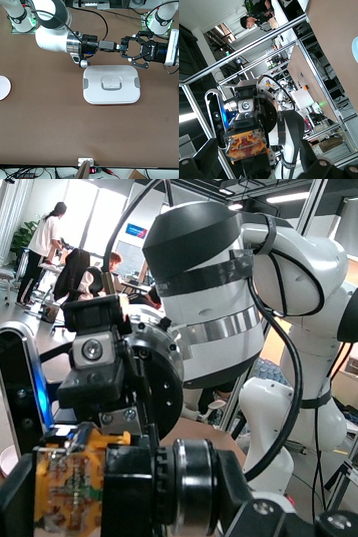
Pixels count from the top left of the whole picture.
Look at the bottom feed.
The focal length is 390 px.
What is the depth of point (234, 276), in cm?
35.8
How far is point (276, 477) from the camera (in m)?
0.927
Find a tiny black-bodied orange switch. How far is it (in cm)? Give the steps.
Location: (69, 491)
Endpoints: (35, 465), (103, 488)
Size in the image = √((103 - 35)² + (488 - 465)²) = 72 px
Actual size ≈ 2.5 cm
Depth = focal length · actual size / size in the image = 390 · 2.5 / 72 = 13.5 cm
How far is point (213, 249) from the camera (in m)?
0.348
